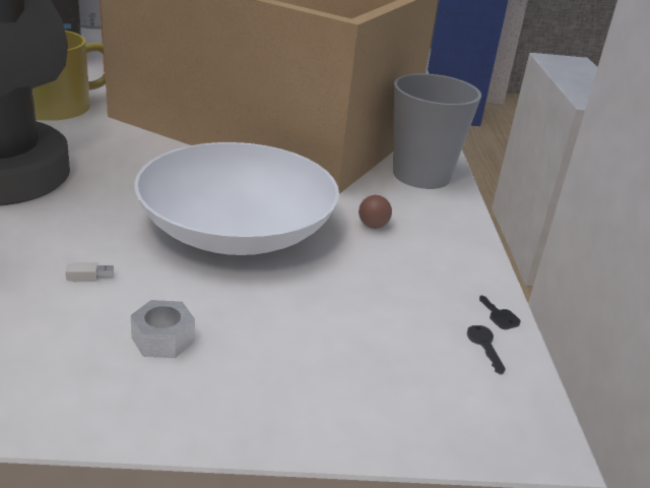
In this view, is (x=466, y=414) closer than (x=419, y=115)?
Yes

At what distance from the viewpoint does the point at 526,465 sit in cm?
46.3

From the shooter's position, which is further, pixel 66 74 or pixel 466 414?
pixel 66 74

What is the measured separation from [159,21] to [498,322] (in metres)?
0.455

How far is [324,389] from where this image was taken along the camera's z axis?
1.649 ft

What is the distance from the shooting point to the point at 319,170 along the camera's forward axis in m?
0.694

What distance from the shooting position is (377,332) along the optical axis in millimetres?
561

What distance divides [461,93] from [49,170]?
16.41 inches

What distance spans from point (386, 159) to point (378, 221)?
0.170 m

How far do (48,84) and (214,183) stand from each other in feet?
0.808

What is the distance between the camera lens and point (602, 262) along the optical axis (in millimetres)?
1217

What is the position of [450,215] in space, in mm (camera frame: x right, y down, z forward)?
(123, -28, 733)

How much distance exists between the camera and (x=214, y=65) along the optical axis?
2.463 ft

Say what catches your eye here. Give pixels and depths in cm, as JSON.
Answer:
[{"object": "plug", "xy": [87, 271], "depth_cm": 57.5}, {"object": "ball", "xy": [375, 211], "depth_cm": 67.6}, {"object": "nut", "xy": [167, 338], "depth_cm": 50.5}, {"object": "bowl", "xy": [236, 196], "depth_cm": 71.1}]

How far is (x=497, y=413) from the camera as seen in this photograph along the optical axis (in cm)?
50.0

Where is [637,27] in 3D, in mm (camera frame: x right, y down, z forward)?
(484, -334, 1155)

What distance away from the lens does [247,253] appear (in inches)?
23.74

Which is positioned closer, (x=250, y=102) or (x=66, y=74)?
(x=250, y=102)
